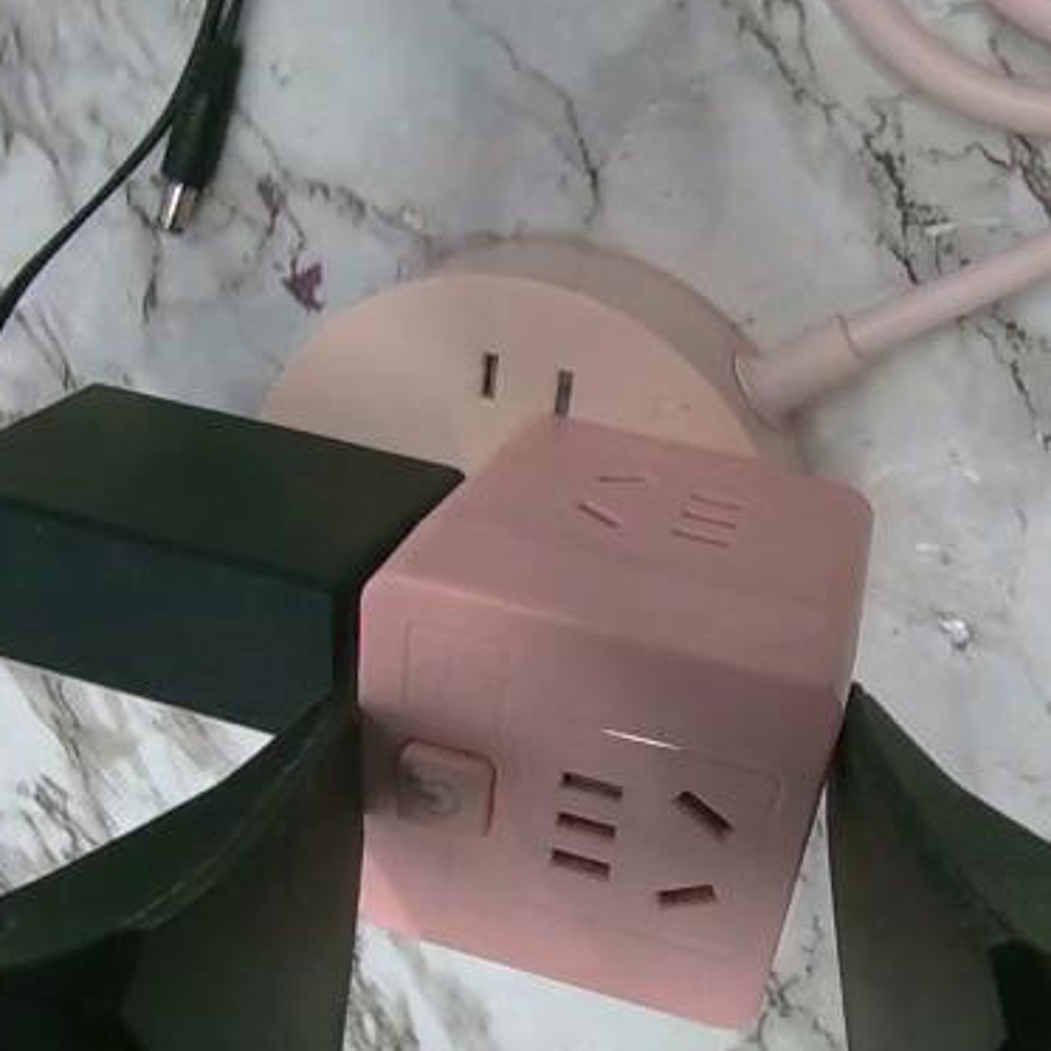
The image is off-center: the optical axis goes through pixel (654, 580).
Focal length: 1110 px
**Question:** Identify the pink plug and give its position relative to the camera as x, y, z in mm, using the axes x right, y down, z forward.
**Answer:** (-5, 7, 126)

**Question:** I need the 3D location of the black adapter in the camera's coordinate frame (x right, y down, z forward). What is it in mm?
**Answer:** (-70, -4, 155)

